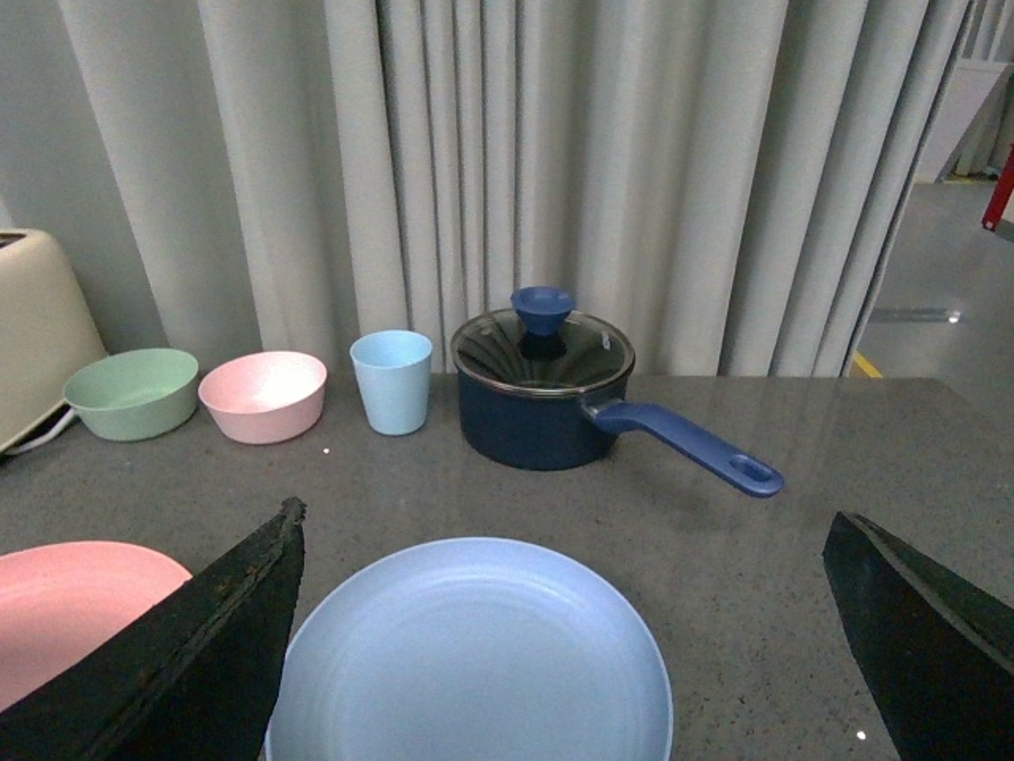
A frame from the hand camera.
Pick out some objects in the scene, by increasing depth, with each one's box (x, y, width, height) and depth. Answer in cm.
1. light blue plate: [266, 537, 409, 224], 40.3 cm
2. pink plate: [0, 541, 192, 169], 42.0 cm
3. light blue cup: [350, 330, 83, 106], 57.2 cm
4. white curtain: [0, 0, 966, 376], 61.0 cm
5. cream toaster: [0, 230, 106, 222], 61.2 cm
6. dark blue saucepan: [452, 287, 332, 211], 61.3 cm
7. pink bowl: [198, 350, 128, 94], 66.8 cm
8. green bowl: [63, 349, 135, 92], 66.8 cm

